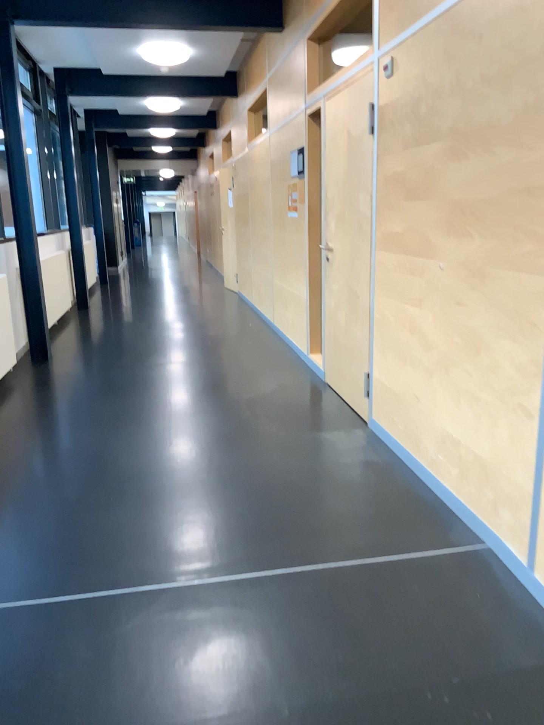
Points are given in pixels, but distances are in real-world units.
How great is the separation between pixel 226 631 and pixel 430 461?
1.35 meters

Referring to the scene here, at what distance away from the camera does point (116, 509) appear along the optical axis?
2.72m

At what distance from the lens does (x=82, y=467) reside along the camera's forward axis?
126 inches

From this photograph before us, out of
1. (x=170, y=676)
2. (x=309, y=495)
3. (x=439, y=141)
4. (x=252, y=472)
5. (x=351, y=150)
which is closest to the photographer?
(x=170, y=676)

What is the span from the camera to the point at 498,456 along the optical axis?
88.5 inches

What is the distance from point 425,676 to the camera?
1756mm

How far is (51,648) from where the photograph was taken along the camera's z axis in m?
1.87

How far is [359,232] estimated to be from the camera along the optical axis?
3.64 metres

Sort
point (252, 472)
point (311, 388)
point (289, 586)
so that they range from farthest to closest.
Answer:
1. point (311, 388)
2. point (252, 472)
3. point (289, 586)

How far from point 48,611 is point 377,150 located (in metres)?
2.74

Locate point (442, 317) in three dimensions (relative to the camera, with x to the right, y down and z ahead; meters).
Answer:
(0.75, -0.16, 2.65)

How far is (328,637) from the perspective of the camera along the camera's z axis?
1909 millimetres

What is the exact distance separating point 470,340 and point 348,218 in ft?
5.71

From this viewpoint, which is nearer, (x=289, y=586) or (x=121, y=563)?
(x=289, y=586)

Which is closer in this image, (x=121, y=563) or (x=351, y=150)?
(x=121, y=563)

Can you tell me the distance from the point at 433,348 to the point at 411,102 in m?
1.17

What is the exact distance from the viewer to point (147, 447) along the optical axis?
346cm

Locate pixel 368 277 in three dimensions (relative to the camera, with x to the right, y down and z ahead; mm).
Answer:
(578, -456, 3570)

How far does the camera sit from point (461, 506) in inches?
101

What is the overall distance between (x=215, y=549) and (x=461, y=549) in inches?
38.1

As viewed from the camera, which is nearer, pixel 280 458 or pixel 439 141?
pixel 439 141

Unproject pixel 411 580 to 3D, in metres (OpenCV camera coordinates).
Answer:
(0.51, 0.82, 2.18)

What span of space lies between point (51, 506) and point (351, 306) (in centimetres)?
218
